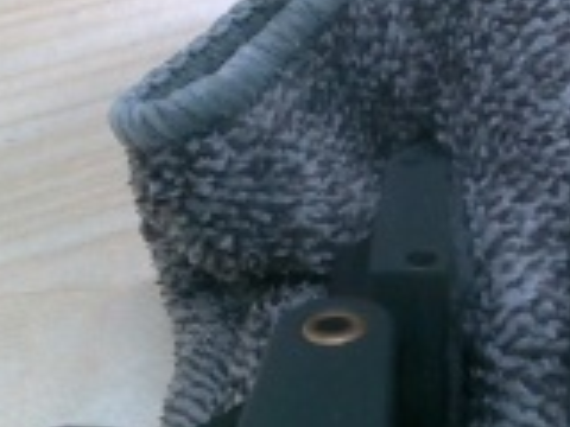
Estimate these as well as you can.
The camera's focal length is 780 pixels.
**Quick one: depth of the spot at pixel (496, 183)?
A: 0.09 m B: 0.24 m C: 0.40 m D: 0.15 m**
A

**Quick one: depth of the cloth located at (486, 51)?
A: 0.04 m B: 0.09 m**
B

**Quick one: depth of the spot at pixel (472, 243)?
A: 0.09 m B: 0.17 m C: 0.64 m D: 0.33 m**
A

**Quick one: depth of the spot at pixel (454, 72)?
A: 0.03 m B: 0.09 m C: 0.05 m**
B

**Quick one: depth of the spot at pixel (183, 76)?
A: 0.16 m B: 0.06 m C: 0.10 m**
C

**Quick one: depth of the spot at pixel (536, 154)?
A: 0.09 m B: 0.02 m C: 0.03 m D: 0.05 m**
A

